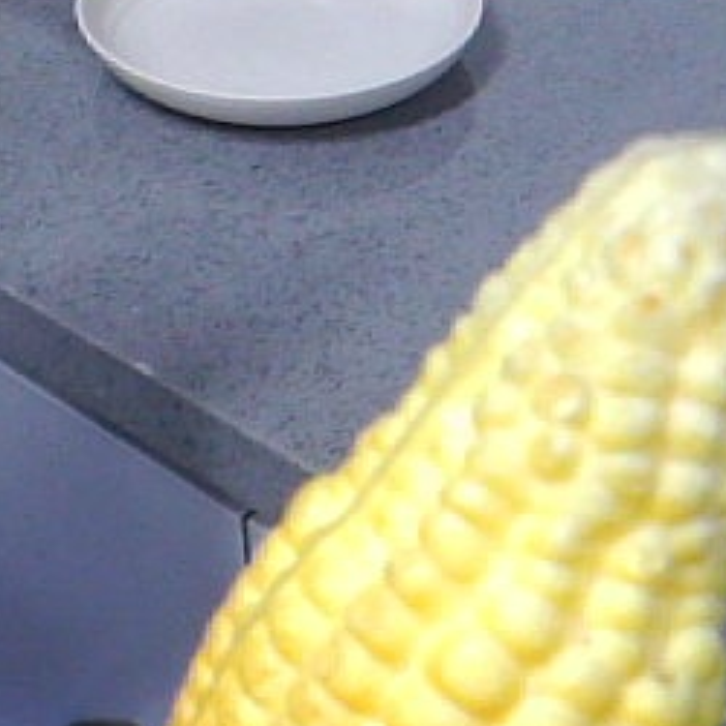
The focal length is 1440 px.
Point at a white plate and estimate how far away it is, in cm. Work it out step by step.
Position in the image: (257, 18)
Opposite edges: (76, 17), (480, 17)
Apparent size = 480 - 76 = 404 px
Actual size ≈ 20.6 cm
Distance = focal length * actual size / apparent size = 1440 * 20.6 / 404 = 73.4 cm
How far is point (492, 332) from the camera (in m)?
0.099
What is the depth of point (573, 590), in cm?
9.2
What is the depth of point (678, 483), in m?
0.092
